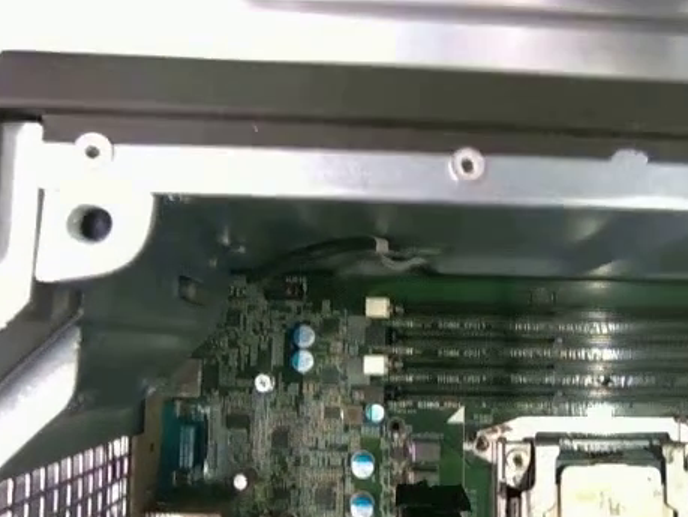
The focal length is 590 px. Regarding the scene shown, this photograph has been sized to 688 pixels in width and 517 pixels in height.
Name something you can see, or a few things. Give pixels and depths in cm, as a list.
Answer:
- cpu (615, 502): 20.9 cm
- case wall (366, 89): 8.3 cm

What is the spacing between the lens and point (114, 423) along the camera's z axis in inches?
6.95

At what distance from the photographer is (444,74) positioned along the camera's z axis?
3.26 inches

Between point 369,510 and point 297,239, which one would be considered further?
point 369,510

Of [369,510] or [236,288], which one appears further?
[236,288]

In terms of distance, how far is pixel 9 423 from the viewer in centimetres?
9.2

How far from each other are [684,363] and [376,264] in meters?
0.128

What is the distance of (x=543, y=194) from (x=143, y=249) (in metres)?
0.056

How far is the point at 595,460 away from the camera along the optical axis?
213 mm

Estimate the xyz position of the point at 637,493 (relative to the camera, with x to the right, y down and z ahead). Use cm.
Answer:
(11.0, 8.8, 20.9)

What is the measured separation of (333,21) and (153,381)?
181 millimetres

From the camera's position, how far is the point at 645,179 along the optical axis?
8.1cm

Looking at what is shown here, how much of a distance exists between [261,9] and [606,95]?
214 mm

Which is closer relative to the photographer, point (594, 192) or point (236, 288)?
point (594, 192)

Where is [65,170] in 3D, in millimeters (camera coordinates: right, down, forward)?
(-37, -12, 84)

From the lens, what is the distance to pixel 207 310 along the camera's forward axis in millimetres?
169

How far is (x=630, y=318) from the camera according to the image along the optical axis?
0.225 meters

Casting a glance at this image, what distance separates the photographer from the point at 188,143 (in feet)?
0.273
